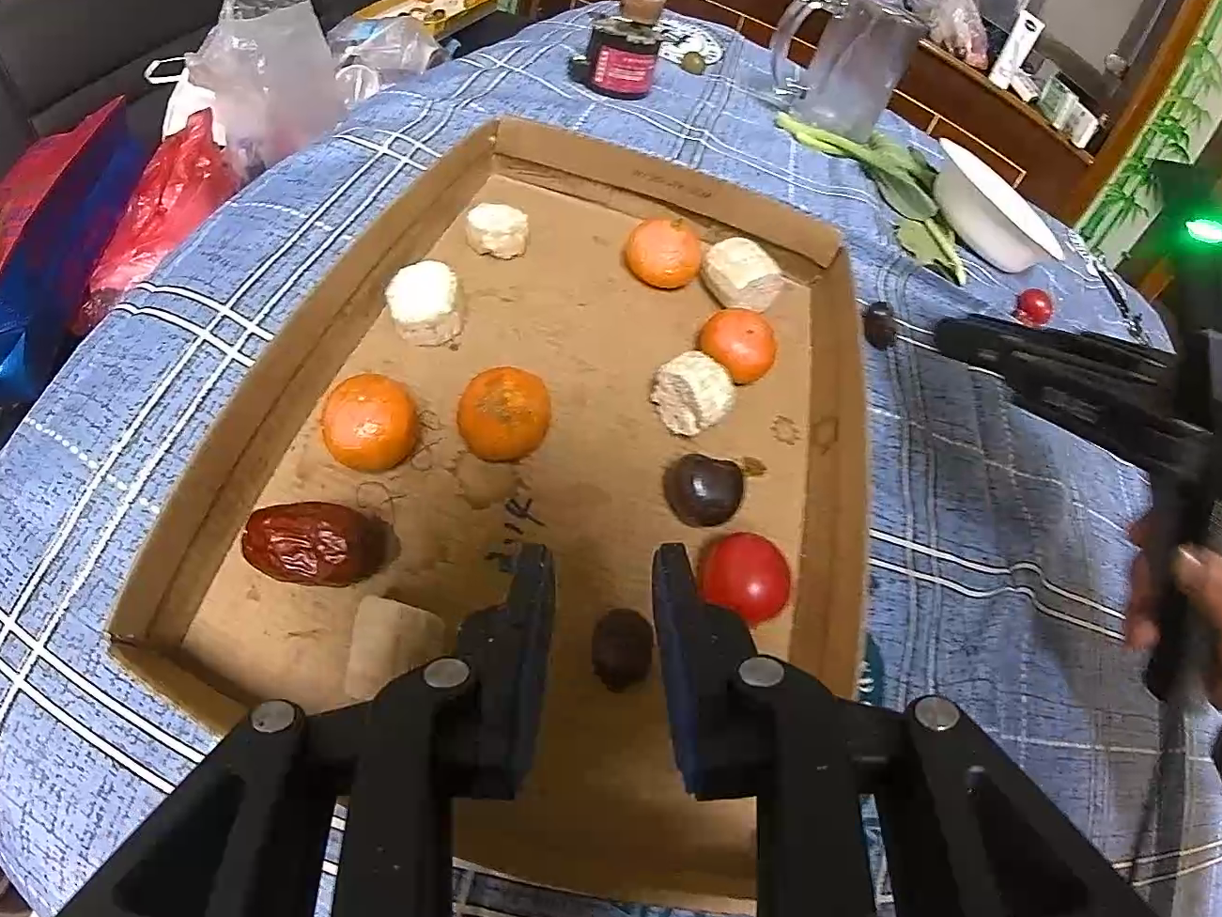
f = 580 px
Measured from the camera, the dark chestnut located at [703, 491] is 193 millimeters away.
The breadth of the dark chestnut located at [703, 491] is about 28 millimeters.
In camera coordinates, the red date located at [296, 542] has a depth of 146 millimeters.
